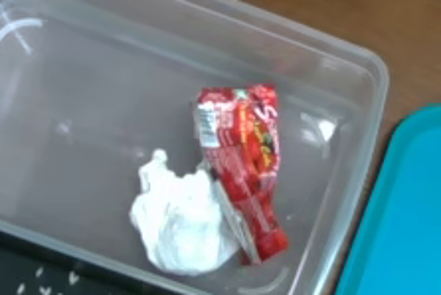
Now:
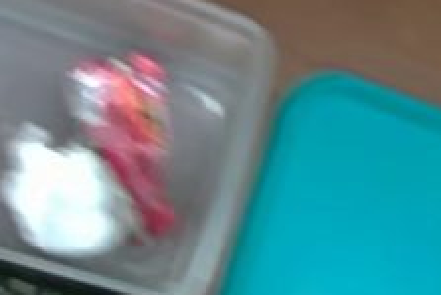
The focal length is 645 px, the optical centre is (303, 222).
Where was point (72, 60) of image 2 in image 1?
[197, 89]
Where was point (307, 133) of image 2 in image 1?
[418, 163]
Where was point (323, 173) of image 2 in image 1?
[432, 203]
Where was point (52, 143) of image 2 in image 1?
[176, 167]
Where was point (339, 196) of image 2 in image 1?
out of view
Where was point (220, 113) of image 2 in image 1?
[335, 142]
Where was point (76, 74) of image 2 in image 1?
[198, 101]
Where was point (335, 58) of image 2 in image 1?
out of view
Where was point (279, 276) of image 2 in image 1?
out of view
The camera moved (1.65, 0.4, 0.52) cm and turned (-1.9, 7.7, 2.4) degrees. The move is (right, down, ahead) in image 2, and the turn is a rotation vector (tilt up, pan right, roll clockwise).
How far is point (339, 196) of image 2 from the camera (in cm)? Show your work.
Same point in image 1: out of view, so can't triangulate
Depth ~ 50.8 cm
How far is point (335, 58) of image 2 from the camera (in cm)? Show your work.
Same point in image 1: out of view, so can't triangulate
Depth ~ 52.8 cm
